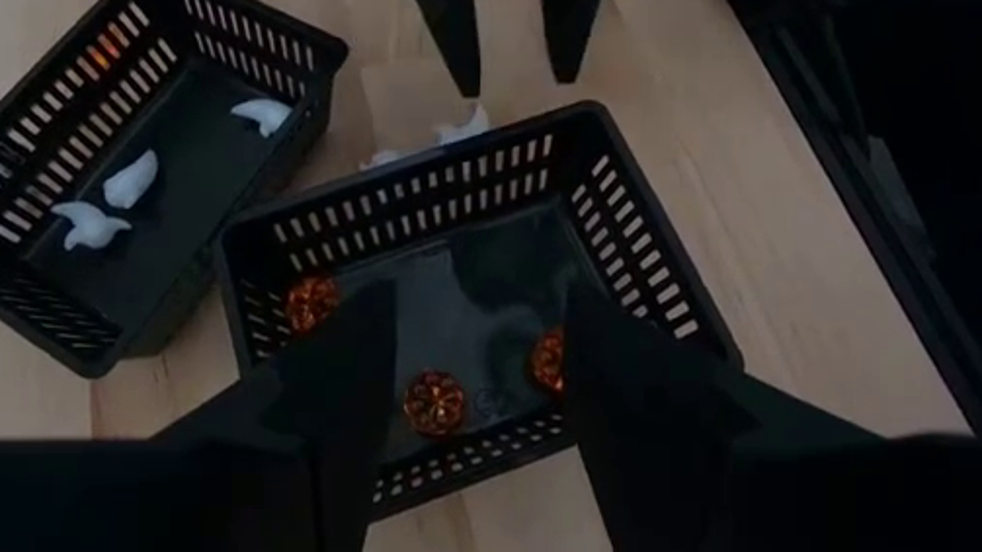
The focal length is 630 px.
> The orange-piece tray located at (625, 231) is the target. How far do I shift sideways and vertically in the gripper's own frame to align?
Right: 6.7 cm; down: 3.6 cm
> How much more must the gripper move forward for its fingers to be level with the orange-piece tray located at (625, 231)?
~12.9 cm
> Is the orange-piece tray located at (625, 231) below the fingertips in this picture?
No
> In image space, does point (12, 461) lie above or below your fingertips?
Below
